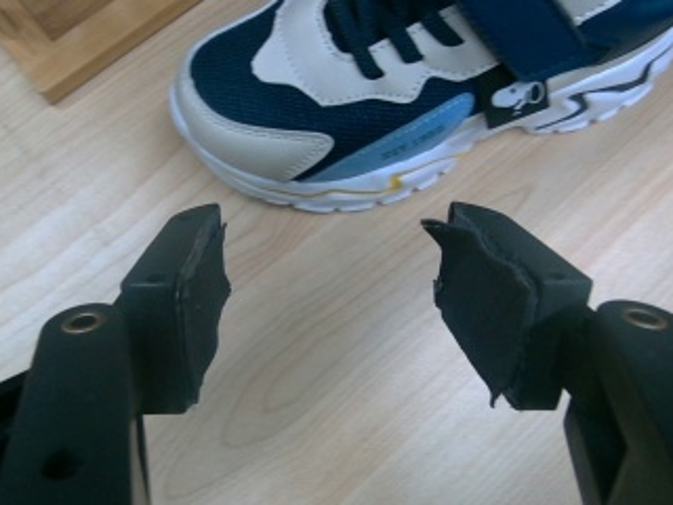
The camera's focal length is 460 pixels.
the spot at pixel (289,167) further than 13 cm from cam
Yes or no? Yes
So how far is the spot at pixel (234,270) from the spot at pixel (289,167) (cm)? 5.5
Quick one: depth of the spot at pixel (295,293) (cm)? 19.7
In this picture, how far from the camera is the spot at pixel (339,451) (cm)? 18.4
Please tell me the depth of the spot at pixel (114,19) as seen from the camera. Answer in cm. 21.2
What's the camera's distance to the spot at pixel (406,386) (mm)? 191
